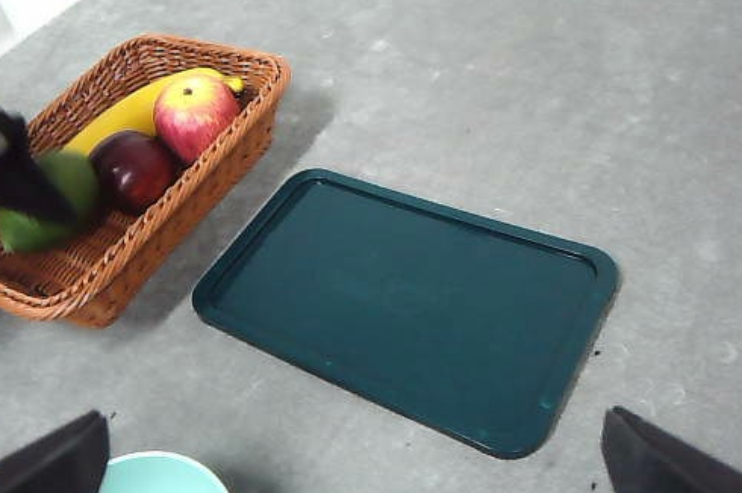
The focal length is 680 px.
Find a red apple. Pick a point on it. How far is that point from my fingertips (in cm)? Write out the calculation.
Where the fingertips would meet: pixel (361, 430), depth: about 12.3 cm
Red apple: pixel (200, 114), depth: about 53.5 cm
Forward = object depth - fingertip depth = 53.5 - 12.3 = 41.2 cm
Right of the fingertips: about -12.3 cm
Down from the fingertips: about -15.0 cm
Distance = sqrt(forward^2 + right^2 + down^2) = sqrt(41.2^2 + (-12.3)^2 + (-15.0)^2) = 45.5 cm
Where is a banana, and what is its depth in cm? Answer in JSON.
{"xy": [126, 117], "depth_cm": 58.1}
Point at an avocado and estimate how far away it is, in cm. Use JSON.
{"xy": [79, 180], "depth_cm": 51.2}
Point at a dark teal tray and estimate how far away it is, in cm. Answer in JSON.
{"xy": [406, 303], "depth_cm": 46.6}
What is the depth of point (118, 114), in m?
0.584
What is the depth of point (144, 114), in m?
0.579
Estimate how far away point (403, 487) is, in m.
0.387
